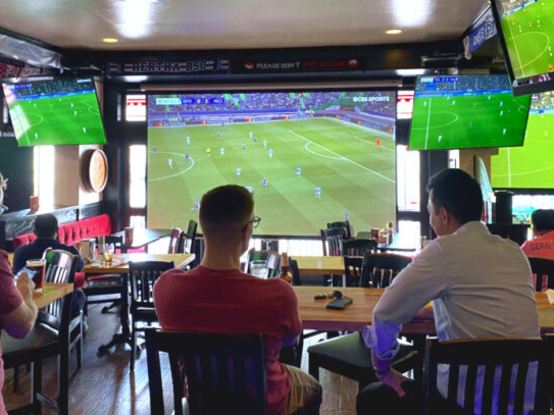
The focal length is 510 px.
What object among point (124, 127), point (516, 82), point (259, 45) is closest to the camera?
point (516, 82)

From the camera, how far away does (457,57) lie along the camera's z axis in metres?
6.00

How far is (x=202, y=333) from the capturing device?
1525 millimetres

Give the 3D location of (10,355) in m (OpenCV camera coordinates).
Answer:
(-1.32, 0.73, 2.58)

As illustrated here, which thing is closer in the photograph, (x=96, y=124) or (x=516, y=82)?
(x=516, y=82)

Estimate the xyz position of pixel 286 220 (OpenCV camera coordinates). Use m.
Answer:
(0.14, 0.20, 7.58)

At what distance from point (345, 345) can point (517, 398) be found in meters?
1.15

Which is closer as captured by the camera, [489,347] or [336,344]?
[489,347]

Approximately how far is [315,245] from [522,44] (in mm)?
4842

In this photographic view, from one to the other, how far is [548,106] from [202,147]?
15.8 feet

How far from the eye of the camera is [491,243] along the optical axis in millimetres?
1829

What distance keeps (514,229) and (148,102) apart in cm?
538

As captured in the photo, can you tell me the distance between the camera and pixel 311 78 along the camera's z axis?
23.8ft

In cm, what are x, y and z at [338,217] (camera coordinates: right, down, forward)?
(90, 15, 749)

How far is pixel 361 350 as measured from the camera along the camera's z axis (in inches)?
103

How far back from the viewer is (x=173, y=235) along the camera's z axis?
6.41 m

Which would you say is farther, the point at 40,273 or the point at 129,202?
the point at 129,202

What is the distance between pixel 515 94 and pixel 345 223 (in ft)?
11.4

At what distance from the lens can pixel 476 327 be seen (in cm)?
178

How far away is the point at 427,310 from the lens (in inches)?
91.8

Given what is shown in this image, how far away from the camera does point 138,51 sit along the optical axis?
6.92m

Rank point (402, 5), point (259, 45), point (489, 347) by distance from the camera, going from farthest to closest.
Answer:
point (259, 45) → point (402, 5) → point (489, 347)

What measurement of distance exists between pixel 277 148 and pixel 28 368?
15.1 ft
